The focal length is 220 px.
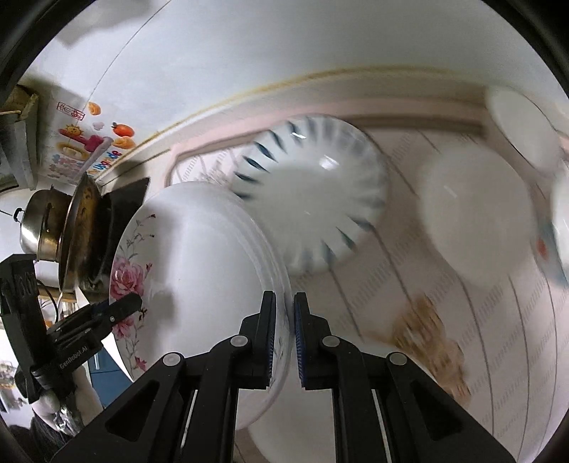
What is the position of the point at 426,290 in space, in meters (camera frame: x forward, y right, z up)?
(0.170, 0.130, -0.045)

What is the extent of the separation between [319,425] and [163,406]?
0.759ft

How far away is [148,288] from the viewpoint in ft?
0.612

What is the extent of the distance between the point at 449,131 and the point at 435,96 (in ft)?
0.156

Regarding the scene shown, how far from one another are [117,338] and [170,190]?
0.495 feet

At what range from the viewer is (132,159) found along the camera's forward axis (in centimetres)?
44.6

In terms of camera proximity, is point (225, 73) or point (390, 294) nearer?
point (390, 294)

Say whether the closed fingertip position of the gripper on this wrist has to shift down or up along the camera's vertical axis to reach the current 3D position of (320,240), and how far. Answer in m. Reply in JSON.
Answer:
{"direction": "up", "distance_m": 0.037}

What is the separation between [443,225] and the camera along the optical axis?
17.2 cm

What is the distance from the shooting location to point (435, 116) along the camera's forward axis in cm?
18.6

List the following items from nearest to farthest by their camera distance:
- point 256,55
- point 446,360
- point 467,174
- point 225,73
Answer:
point 446,360 < point 467,174 < point 256,55 < point 225,73

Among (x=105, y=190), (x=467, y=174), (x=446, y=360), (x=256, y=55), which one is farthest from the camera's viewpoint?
(x=105, y=190)

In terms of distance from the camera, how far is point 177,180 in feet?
1.200

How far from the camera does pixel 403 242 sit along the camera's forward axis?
0.618 ft

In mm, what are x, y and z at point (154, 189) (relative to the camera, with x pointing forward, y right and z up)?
(406, -281, 112)

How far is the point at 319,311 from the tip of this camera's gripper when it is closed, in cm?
9.6

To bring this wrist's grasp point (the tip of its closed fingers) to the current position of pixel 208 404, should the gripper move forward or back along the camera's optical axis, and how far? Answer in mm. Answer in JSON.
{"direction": "back", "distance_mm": 83}

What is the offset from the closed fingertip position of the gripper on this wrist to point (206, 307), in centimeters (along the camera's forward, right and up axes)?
(4.1, -6.7, -1.9)

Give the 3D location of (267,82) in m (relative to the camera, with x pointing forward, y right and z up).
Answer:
(0.233, -0.023, 0.208)

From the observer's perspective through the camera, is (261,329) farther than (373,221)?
No

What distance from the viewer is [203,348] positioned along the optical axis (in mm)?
166

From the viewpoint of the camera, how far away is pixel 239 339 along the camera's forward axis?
76 mm

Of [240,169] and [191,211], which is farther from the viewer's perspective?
[240,169]

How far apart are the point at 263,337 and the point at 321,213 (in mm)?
171

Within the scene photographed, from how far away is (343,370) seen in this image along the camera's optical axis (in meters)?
0.060

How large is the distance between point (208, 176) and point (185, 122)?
0.411 ft

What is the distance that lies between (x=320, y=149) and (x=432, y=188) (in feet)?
0.448
